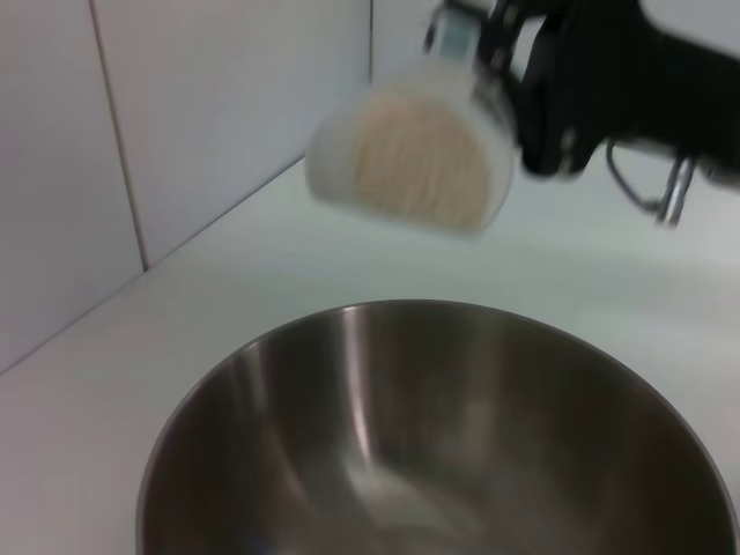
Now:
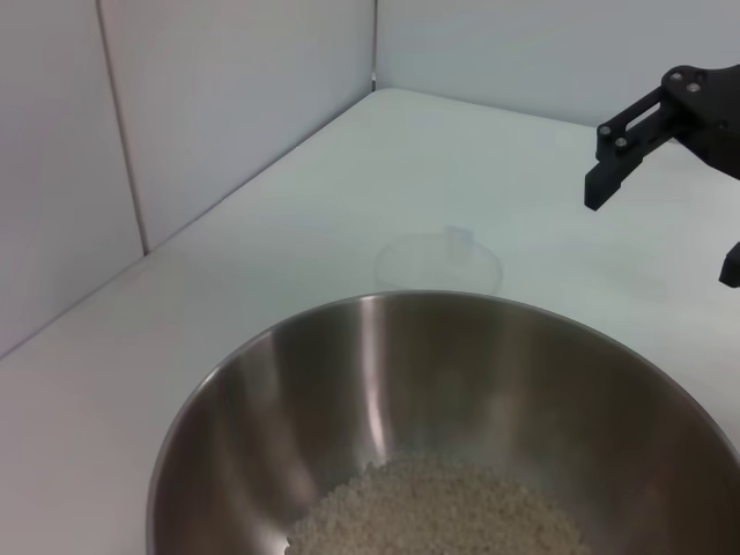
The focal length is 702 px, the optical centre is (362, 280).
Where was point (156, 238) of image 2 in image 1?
[156, 255]
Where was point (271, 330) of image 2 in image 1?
[257, 340]
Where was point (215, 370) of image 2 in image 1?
[204, 380]
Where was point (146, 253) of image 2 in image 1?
[145, 269]
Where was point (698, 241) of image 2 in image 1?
[681, 250]
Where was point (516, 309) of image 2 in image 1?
[491, 319]
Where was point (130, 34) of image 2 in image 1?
[127, 62]
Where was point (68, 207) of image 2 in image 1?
[70, 227]
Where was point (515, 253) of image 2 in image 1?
[501, 265]
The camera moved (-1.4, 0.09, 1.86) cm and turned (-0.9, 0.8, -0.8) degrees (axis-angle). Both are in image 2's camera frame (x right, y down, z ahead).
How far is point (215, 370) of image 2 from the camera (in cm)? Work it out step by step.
In image 1: (204, 380)
Lens distortion: small
Corrected for the turn = (204, 380) rotated by (0.9, -0.8, 0.8) degrees = (193, 367)
Disparity in x = 193 - 215 = -22 px
Pixels from centre = 193 - 362 = -169 px
Depth = (focal length * move right - pixels from centre * move ahead) / disparity = (702 * (-1.4) - (-169) * 1.86) / (-22) = (-982.8 - (-314.34)) / (-22) = -668.46 / (-22) = 30.4 cm
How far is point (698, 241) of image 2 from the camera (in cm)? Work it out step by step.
In image 1: (681, 250)
Lens distortion: small
Corrected for the turn = (681, 250) rotated by (0.9, -0.8, 0.8) degrees = (670, 244)
Disparity in x = 670 - 698 = -28 px
Pixels from centre = 670 - 362 = 308 px
Depth = (focal length * move right - pixels from centre * move ahead) / disparity = (702 * (-1.4) - 308 * 1.86) / (-28) = (-982.8 - 572.88) / (-28) = -1555.68 / (-28) = 55.6 cm
